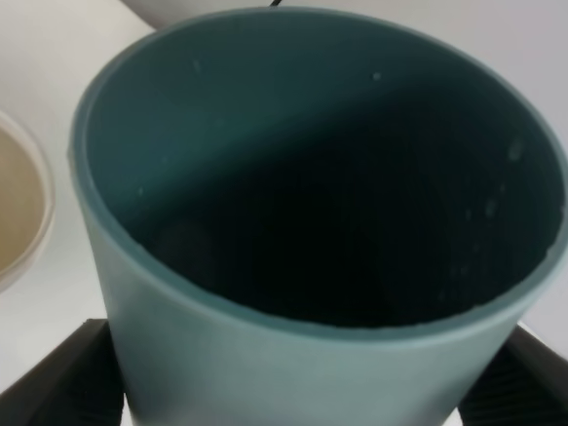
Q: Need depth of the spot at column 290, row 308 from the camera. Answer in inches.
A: 6.7 inches
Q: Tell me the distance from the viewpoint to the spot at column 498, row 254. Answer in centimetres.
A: 10.4 centimetres
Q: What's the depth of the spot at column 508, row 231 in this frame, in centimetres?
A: 10.2 centimetres
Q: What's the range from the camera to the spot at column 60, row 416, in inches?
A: 3.5 inches
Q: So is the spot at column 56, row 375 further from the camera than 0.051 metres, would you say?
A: yes
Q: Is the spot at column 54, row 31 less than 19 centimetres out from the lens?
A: no
